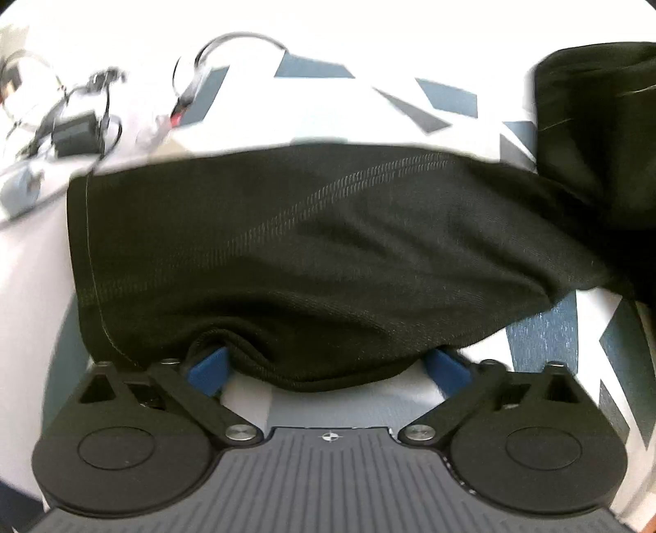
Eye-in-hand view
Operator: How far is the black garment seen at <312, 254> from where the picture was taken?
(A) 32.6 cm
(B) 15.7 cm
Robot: B
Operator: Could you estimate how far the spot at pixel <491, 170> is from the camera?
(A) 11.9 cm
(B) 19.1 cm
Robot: B
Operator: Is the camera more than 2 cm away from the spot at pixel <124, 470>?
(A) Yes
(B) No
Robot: A
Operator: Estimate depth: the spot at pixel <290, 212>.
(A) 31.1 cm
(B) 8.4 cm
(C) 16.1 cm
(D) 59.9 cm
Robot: C
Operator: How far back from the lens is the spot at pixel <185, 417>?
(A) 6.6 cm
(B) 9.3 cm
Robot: A
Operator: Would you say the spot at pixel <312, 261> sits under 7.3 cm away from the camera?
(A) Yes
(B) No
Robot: B
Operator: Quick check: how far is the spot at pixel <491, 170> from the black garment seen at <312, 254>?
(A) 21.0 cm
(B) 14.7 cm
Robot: B
